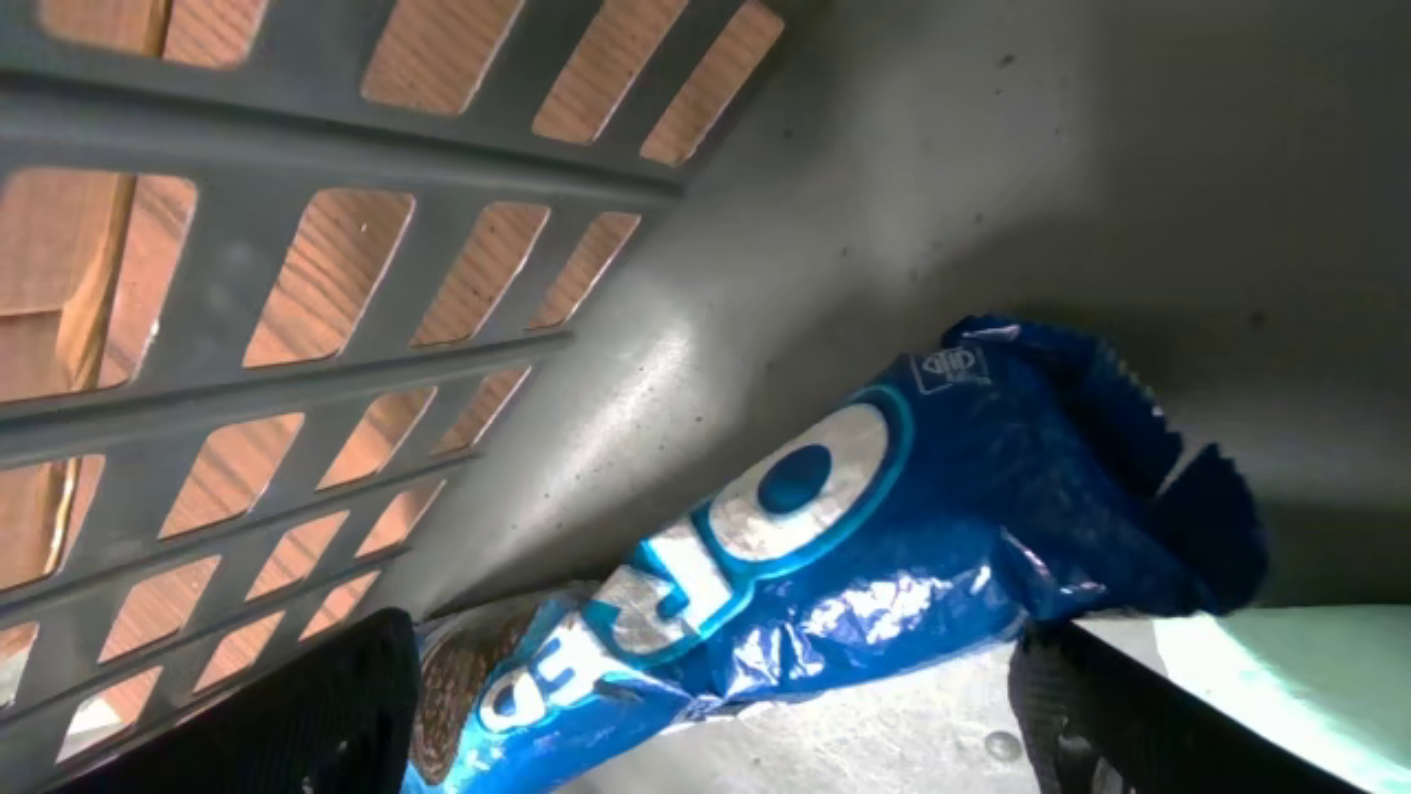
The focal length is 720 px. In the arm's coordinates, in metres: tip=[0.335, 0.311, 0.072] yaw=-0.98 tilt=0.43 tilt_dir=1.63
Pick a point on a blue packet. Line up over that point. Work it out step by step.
Blue packet: pixel (838, 550)
Spot straight below the gripper: (712, 641)
Offset right in the image ≈ 0.016 m
Offset up in the image ≈ 0.015 m
Image right, in the arm's axes = (cos(yaw), sin(yaw)) = (cos(-0.98), sin(-0.98)) = (0.557, -0.830)
Image up, in the arm's axes = (-sin(yaw), cos(yaw)) = (0.830, 0.557)
Move = offset right · image right + offset up · image up = 0.016 · (0.557, -0.830) + 0.015 · (0.830, 0.557) = (0.021, -0.005) m
Target = tip + move = (0.335, 0.311) + (0.021, -0.005) = (0.356, 0.306) m
Length of the move = √(0.021² + (-0.005)²) = 0.022 m
Lined up already (within 0.02 m)? 0.022 ≥ 0.02, so no
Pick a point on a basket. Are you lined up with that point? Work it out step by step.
Basket: pixel (331, 378)
Spot straight below the gripper: (712, 641)
Offset right in the image ≈ -0.055 m
Offset up in the image ≈ 0.033 m
Image right, in the arm's axes = (cos(yaw), sin(yaw)) = (cos(-0.98), sin(-0.98)) = (0.557, -0.830)
Image up, in the arm's axes = (-sin(yaw), cos(yaw)) = (0.830, 0.557)
Move = offset right · image right + offset up · image up = -0.055 · (0.557, -0.830) + 0.033 · (0.830, 0.557) = (-0.003, 0.064) m
Target = tip + move = (0.335, 0.311) + (-0.003, 0.064) = (0.332, 0.375) m
Length of the move = √((-0.003)² + 0.064²) = 0.064 m
Lined up (within 0.02 m)? 0.064 ≥ 0.02, so no
